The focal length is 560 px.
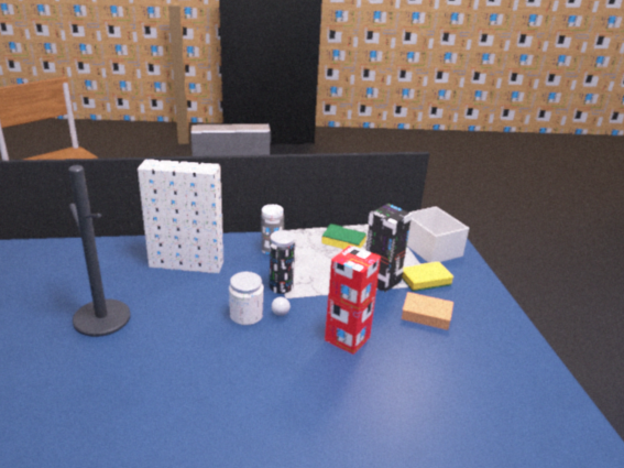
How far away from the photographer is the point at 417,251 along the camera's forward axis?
1.605m

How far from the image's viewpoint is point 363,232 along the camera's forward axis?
1.635m

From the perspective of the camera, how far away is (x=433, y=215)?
1.677 meters

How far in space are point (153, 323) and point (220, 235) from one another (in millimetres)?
300

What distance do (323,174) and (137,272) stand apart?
798mm

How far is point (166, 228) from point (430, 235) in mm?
703

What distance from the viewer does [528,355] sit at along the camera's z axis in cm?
126.0

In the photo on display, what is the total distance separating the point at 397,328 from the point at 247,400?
1.336 feet

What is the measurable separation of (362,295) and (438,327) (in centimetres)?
26.7

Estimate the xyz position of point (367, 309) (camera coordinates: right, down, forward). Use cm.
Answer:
(11.6, 16.2, 120.5)

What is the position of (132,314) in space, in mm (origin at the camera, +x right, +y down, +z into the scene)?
(-425, 191, 1300)

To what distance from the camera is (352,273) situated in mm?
1135

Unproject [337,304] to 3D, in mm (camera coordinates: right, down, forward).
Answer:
(53, 149, 1193)

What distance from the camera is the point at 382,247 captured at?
4.539 feet

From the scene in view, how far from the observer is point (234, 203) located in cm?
199.3

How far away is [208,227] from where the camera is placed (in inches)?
55.17

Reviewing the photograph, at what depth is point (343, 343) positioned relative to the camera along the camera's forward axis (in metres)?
1.227
